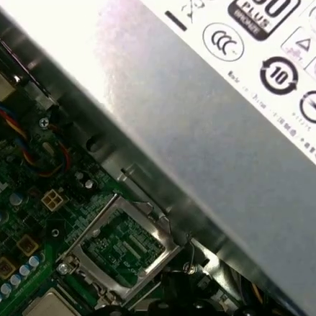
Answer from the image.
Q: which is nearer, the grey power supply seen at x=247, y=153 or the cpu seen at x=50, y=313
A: the grey power supply
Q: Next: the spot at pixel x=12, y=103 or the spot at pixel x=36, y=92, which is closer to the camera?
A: the spot at pixel x=12, y=103
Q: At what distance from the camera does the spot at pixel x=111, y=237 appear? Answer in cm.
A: 18.2 centimetres
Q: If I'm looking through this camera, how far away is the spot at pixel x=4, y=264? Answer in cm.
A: 16.7 centimetres
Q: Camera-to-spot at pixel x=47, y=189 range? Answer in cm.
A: 18.0 centimetres
